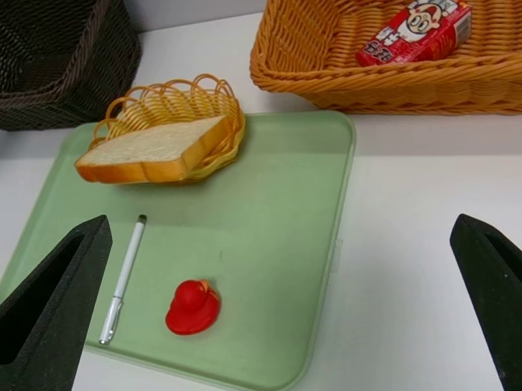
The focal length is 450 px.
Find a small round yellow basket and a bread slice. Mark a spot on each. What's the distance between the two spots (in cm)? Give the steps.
Small round yellow basket: at (178, 101), depth ≈ 46.7 cm
Bread slice: at (154, 154), depth ≈ 38.8 cm
Difference across the image ≈ 7.4 cm
Depth difference = 46.7 - 38.8 = 7.9 cm
Total distance = √(difference across the image² + depth difference²) = √(7.4² + 7.9²) = 10.8 cm
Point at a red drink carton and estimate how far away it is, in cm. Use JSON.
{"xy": [424, 33], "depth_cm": 37.1}
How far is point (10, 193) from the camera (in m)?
0.60
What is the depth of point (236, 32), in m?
0.54
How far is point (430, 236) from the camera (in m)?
0.35
